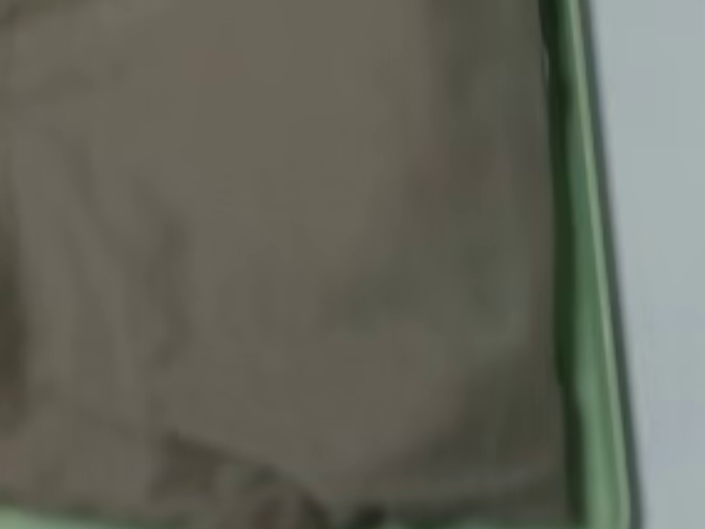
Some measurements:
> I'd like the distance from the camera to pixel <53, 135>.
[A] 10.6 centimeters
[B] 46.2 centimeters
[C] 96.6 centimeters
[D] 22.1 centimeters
B
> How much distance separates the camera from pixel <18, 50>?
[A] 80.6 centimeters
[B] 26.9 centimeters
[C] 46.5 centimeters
C
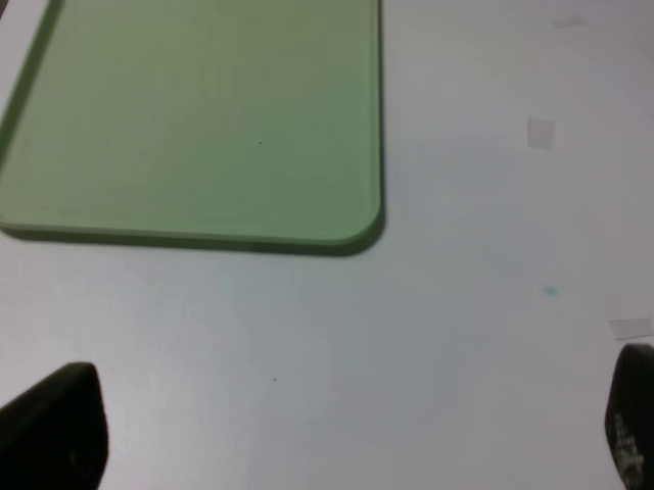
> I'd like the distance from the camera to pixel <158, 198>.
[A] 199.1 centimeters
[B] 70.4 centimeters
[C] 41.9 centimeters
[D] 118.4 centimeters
C
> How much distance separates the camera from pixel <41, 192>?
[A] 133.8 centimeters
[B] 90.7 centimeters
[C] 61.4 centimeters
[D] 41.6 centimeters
D
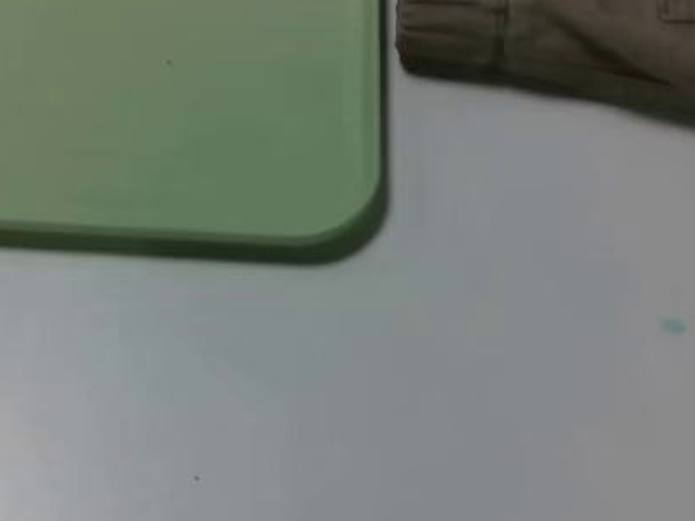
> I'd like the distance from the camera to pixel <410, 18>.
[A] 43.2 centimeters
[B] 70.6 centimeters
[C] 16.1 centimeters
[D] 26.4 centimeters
A
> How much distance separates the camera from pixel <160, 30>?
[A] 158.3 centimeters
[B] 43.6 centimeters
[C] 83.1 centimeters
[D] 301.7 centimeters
B
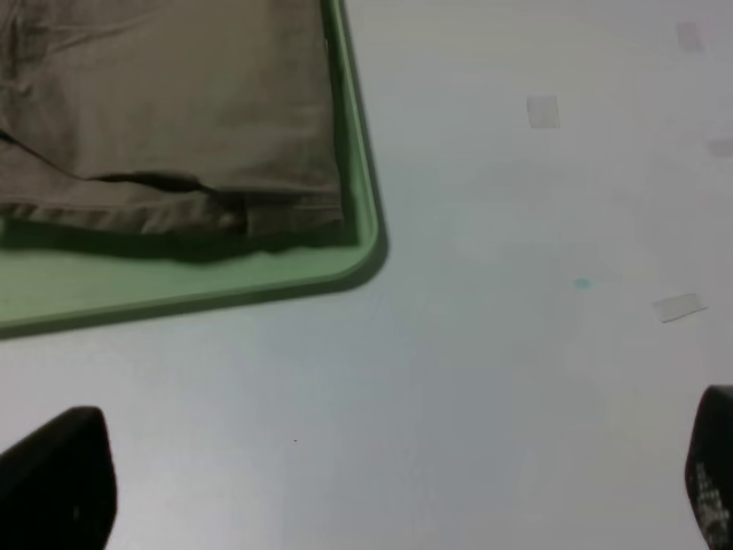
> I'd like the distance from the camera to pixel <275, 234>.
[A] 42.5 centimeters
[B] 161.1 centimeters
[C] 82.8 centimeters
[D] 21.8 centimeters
A
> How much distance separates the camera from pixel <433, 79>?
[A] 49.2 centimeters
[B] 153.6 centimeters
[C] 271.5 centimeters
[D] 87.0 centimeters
A
